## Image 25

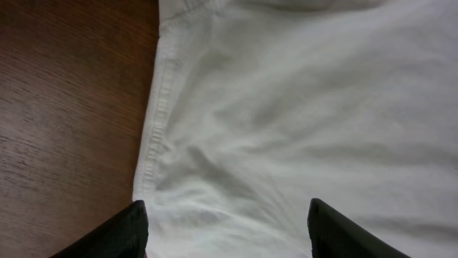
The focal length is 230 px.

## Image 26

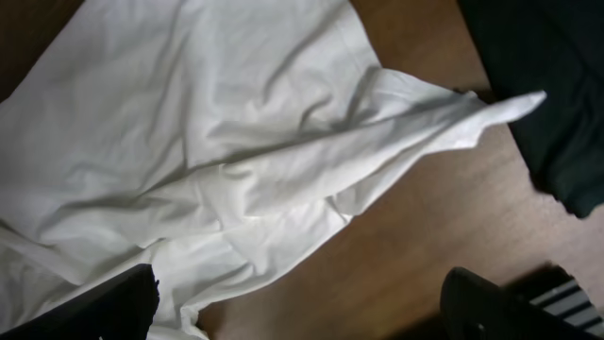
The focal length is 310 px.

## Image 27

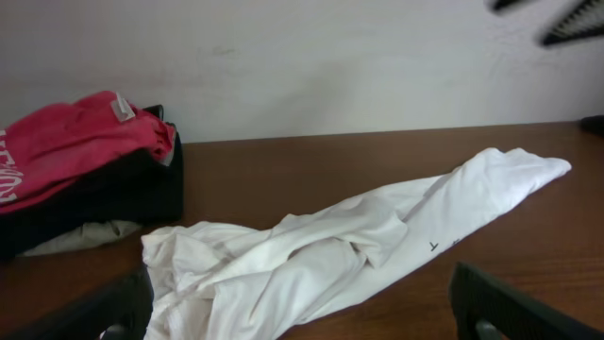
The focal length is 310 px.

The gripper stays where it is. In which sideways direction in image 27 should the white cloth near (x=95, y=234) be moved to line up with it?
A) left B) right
B)
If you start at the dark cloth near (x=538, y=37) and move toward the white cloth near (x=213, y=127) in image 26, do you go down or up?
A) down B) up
A)
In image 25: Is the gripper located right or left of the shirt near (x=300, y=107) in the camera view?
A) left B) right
A)
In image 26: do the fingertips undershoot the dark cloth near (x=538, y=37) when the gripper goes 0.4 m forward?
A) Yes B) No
B)
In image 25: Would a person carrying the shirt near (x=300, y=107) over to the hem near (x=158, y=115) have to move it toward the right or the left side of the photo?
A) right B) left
B)
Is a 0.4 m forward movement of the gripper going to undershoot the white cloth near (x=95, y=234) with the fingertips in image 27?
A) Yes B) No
B)
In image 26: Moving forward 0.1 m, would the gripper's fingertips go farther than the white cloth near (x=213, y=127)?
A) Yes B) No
B)
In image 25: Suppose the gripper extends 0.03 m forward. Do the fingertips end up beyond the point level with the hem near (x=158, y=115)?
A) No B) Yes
A)
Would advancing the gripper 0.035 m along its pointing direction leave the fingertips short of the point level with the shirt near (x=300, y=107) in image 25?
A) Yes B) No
A)
